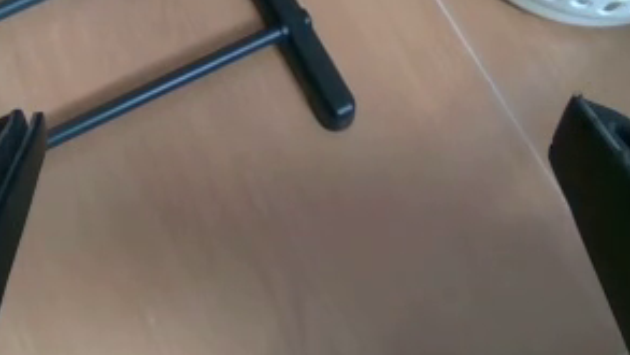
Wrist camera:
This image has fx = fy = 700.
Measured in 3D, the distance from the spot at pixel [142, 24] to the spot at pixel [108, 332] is 33.5 cm.
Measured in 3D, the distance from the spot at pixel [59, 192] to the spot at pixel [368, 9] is 39.4 cm.
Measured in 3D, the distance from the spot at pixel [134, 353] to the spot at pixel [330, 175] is 26.7 cm.
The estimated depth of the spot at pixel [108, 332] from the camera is 67.6 cm.
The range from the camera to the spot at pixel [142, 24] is 76.4 cm.
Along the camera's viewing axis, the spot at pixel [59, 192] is 70.8 cm out.
